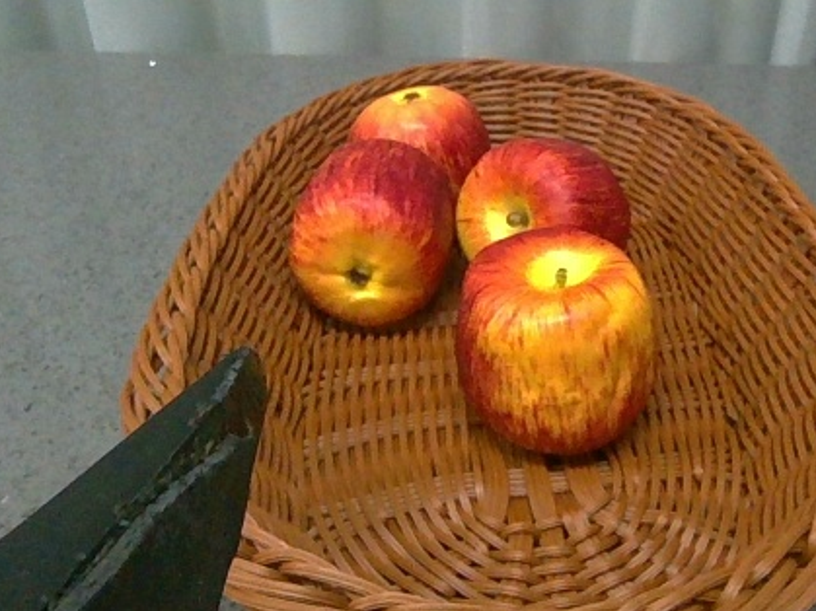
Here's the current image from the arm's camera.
how much do we shift the wrist sideways to center the fingers on the basket at pixel [799, 362]
Report lengths in centimeters.
Answer: 9.2 cm to the right.
Looking through the wrist camera, do I go up or down to face the basket at pixel [799, 362] head-on?
Answer: Down.
Along the approach direction, how far must the gripper still advance to reach the basket at pixel [799, 362], in centimeters?
Answer: Approximately 12.4 cm.
